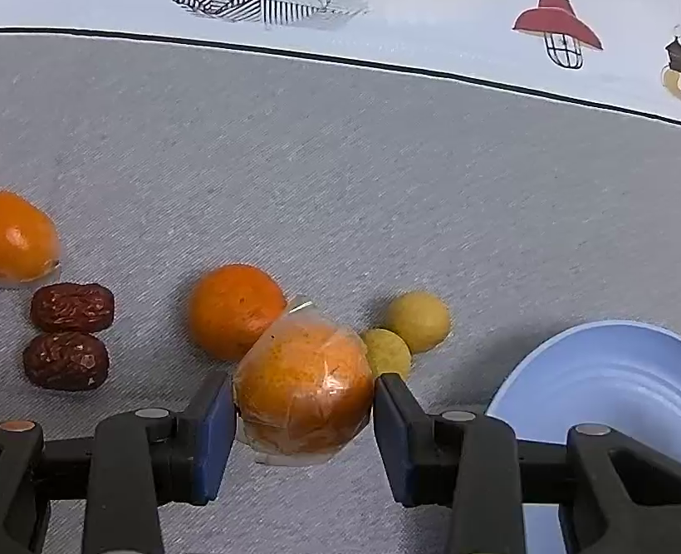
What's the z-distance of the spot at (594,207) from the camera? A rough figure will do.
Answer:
35 cm.
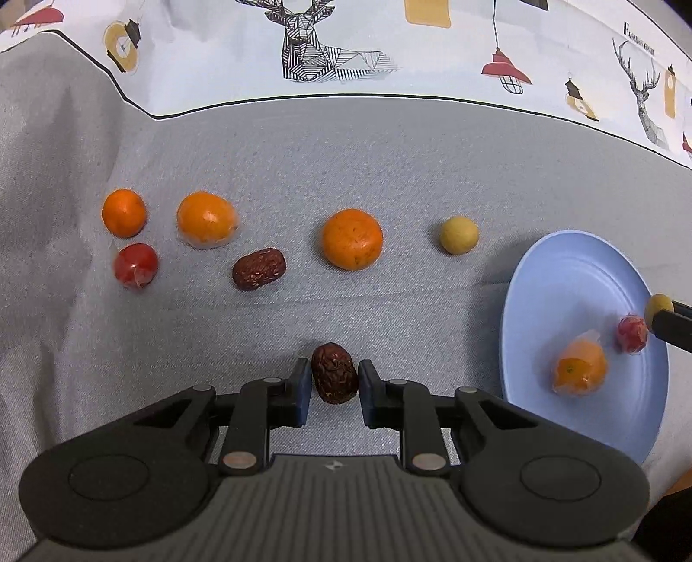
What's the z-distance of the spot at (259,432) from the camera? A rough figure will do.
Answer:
7 cm.
